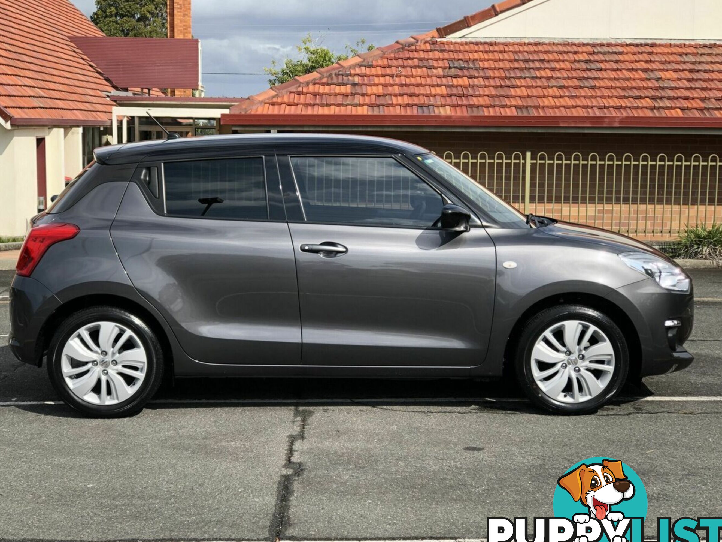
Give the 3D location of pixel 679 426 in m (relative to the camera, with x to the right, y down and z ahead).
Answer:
(1.95, 0.95, 6.04)

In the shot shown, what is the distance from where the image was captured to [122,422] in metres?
6.17

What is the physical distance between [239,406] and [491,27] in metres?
16.1

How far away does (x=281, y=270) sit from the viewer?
6.13 m

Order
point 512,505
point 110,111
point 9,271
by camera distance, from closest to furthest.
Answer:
point 512,505
point 9,271
point 110,111

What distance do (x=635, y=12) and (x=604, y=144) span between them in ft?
12.6

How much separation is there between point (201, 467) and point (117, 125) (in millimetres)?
20198

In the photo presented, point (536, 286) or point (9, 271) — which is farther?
point (9, 271)

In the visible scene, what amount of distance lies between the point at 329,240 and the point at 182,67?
2410 cm

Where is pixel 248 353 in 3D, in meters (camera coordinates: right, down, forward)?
(-0.71, 0.52, 6.18)

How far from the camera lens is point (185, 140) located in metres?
6.49

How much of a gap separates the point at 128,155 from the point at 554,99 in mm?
13113

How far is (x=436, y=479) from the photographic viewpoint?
5.04 meters

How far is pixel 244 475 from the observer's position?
512 cm

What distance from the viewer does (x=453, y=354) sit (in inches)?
243

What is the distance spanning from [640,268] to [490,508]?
7.33ft

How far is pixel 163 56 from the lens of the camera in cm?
2891

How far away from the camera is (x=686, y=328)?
6318 millimetres

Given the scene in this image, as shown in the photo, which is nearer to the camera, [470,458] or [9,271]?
[470,458]

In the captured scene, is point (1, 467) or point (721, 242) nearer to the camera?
point (1, 467)

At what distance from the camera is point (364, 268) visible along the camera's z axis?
6098 mm

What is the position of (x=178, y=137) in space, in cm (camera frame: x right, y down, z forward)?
(-128, -94, 692)

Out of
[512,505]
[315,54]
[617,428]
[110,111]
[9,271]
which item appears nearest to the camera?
[512,505]
